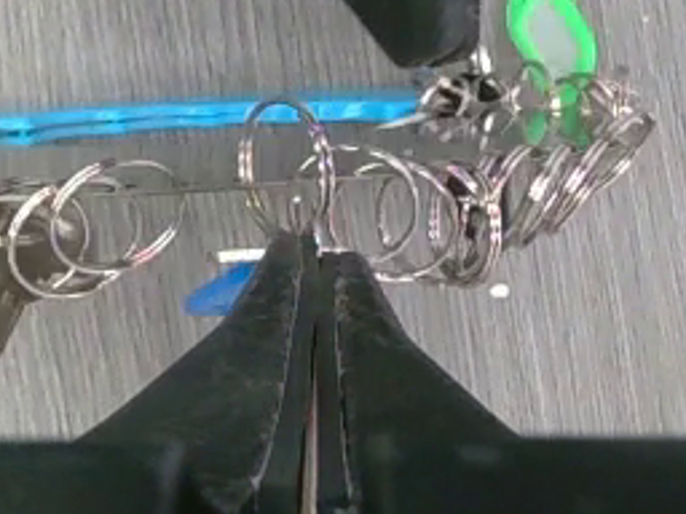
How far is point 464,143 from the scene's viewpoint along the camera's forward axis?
295 mm

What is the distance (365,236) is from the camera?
0.966 feet

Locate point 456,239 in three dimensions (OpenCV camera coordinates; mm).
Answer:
(31, -5, 290)

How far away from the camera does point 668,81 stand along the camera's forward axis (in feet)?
1.049

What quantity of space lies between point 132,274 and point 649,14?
0.569 ft

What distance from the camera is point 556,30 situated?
0.304 metres

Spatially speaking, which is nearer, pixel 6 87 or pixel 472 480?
pixel 472 480

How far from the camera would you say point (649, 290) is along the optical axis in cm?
32.2

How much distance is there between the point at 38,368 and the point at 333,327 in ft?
0.612

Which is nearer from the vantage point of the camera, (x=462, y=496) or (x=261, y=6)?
(x=462, y=496)

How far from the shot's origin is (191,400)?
90 mm

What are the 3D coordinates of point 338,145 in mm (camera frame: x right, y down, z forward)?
(-1, -31, 288)

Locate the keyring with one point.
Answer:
(65, 228)

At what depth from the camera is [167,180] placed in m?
0.282

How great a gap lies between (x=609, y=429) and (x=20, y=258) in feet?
0.585

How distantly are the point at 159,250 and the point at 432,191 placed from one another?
76 mm

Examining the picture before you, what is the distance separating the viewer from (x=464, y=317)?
0.307 m
